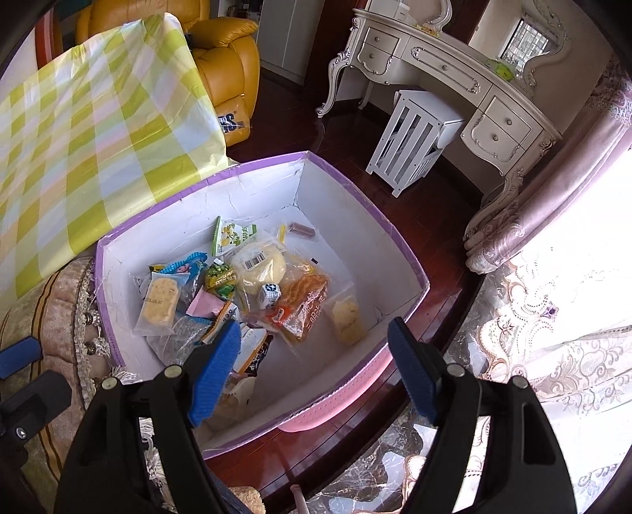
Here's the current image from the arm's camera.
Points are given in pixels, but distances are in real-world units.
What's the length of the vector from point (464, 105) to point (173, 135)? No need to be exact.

~1.32 m

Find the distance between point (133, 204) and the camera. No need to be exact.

~0.19 m

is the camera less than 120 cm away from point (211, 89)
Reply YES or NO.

YES

